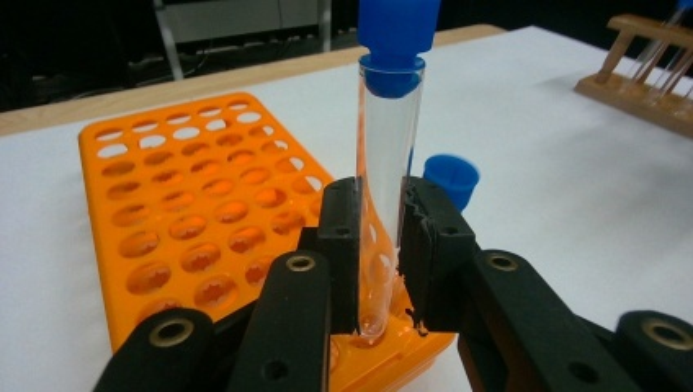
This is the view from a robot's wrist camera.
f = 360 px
Q1. How far into the scene is the wooden rack seen at column 646, row 74, counting from the camera?
(a) 12.0 cm (b) 42.0 cm (c) 78.7 cm (d) 22.4 cm
A1. b

Q2. Now find how far the wooden rack seen at column 646, row 74 is from the blue cap seen at column 396, row 79.
(a) 51.6 cm (b) 95.3 cm (c) 176.0 cm
A2. a

Q3. At what distance from the camera does the orange rack seen at column 178, row 213 appear?
(a) 18.5 cm (b) 33.8 cm (c) 10.1 cm
A3. a

Q4. Roughly how far is the surface at column 241, row 31 from the orange rack seen at column 178, row 213 in the actual scene?
(a) 170.7 cm (b) 701.1 cm (c) 273.4 cm (d) 437.8 cm
A4. a

Q5. Please identify which of the blue cap seen at column 396, row 79 and the surface at column 241, row 31 is nearest the camera.
(a) the blue cap seen at column 396, row 79 (b) the surface at column 241, row 31
A5. a

Q6. Find out if the surface at column 134, row 56 is farther than 250 cm from the camera
(a) Yes (b) No
A6. b

